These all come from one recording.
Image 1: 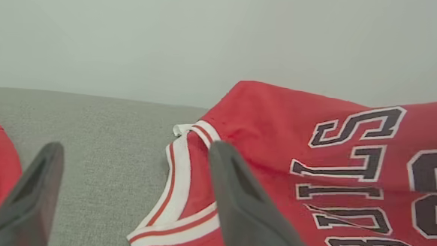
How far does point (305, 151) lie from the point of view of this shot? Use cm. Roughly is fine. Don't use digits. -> thirty-two centimetres
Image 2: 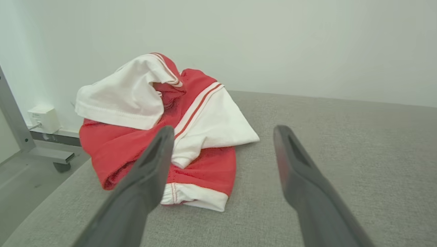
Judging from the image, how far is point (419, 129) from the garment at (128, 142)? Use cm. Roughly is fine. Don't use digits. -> forty-one centimetres
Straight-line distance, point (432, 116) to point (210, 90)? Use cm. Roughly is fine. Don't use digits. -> thirty-seven centimetres
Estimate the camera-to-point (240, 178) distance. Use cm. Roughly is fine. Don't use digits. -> twenty-nine centimetres
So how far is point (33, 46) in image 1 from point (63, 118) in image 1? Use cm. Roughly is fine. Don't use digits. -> twenty-seven centimetres
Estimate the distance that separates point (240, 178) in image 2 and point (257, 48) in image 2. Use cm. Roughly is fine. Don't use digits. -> forty-five centimetres
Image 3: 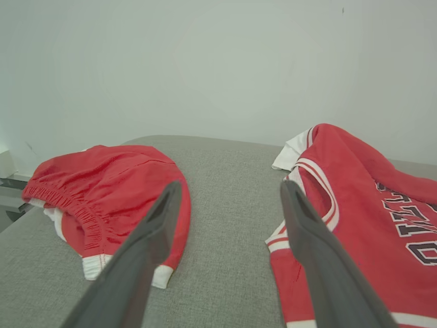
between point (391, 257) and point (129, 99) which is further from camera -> point (129, 99)
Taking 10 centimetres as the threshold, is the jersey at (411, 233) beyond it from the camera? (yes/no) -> yes
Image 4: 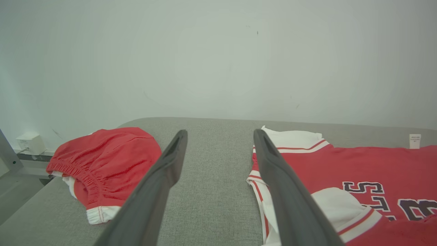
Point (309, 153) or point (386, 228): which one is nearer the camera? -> point (386, 228)
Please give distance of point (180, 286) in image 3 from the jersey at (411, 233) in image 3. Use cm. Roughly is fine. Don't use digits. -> twenty-four centimetres
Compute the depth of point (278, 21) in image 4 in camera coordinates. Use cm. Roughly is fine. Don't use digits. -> fifty-two centimetres
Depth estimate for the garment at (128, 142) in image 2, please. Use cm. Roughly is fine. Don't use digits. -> twenty-seven centimetres
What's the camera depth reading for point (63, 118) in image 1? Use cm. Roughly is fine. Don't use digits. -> thirty-nine centimetres
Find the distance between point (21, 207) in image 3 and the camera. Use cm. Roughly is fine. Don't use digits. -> seventy-five centimetres
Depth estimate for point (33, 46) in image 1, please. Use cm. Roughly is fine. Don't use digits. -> fifty-eight centimetres
